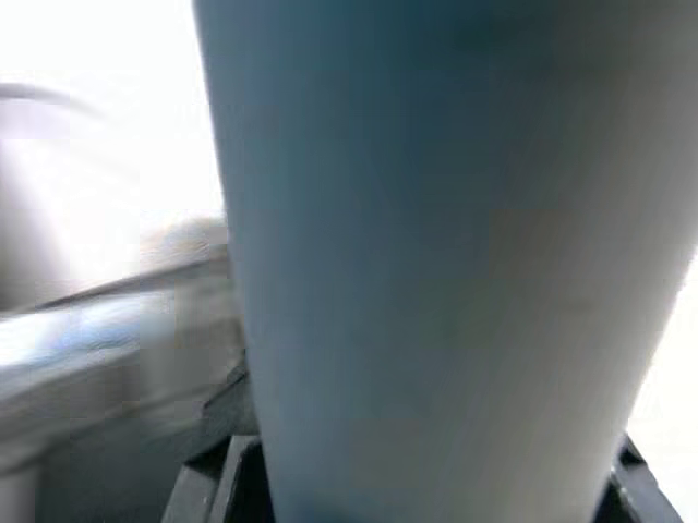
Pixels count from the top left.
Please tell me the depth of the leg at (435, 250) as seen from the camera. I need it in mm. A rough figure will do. It's 45 mm away.
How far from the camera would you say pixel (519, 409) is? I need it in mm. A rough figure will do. Close to 53 mm.
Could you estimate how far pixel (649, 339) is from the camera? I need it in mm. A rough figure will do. Its depth is about 54 mm.
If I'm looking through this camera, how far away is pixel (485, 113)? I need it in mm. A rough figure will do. Estimated at 42 mm.
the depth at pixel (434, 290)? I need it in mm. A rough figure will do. Pixel (434, 290) sits about 48 mm away.
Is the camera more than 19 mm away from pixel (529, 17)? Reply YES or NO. YES
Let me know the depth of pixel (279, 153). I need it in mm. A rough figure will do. Depth: 45 mm.
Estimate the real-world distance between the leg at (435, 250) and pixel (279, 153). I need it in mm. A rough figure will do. I'd say 19 mm.
